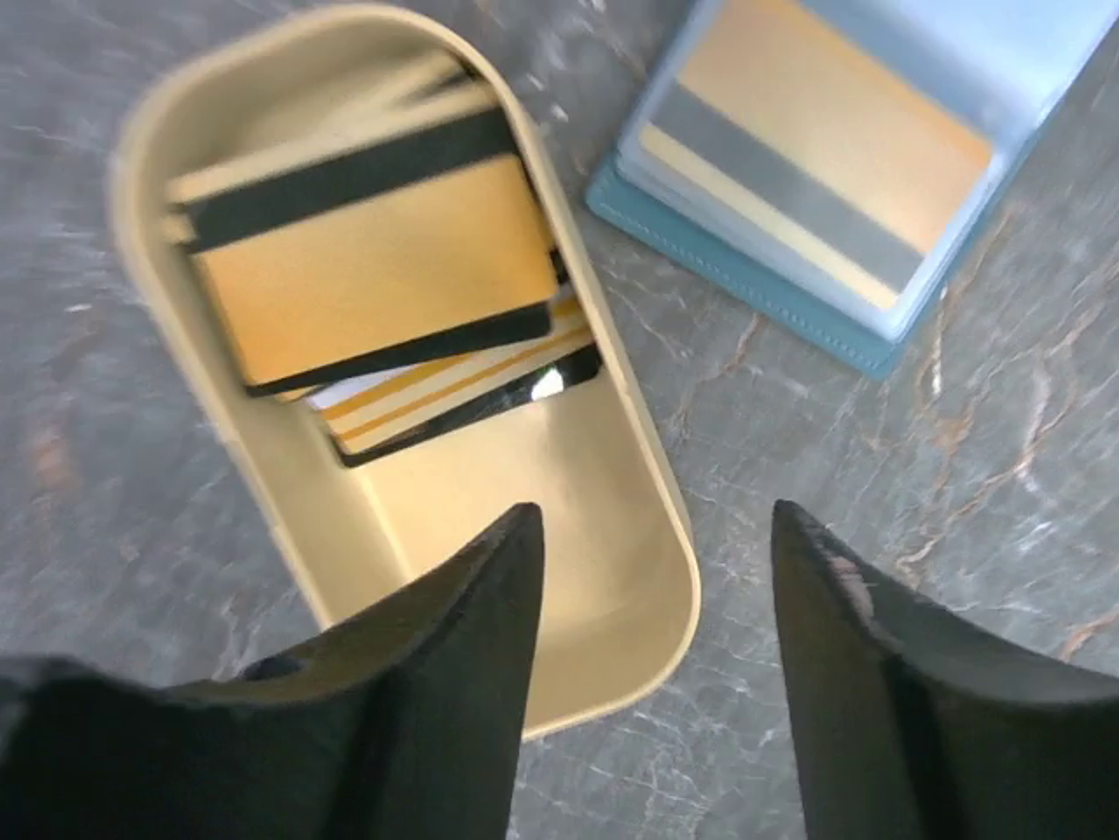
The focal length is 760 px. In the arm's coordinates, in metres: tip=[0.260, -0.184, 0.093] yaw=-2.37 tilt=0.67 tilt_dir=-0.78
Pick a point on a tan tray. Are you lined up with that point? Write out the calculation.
Tan tray: pixel (376, 520)
Where the gripper would land if it went straight down: (659, 446)
Gap right in the picture ≈ -0.089 m
Gap up in the picture ≈ -0.030 m
Picture right, in the arm's axes = (cos(yaw), sin(yaw)) = (cos(-2.37), sin(-2.37)) = (-0.717, -0.697)
Picture up, in the arm's axes = (-sin(yaw), cos(yaw)) = (0.697, -0.717)
Move = gap right × picture right + gap up × picture up = -0.089 × (-0.717, -0.697) + (-0.030) × (0.697, -0.717) = (0.043, 0.084) m
Target = tip + move = (0.260, -0.184) + (0.043, 0.084) = (0.303, -0.100) m
Distance to move = √(0.043² + 0.084²) = 0.094 m
Lined up (within 0.02 m)? 0.094 ≥ 0.02, so no
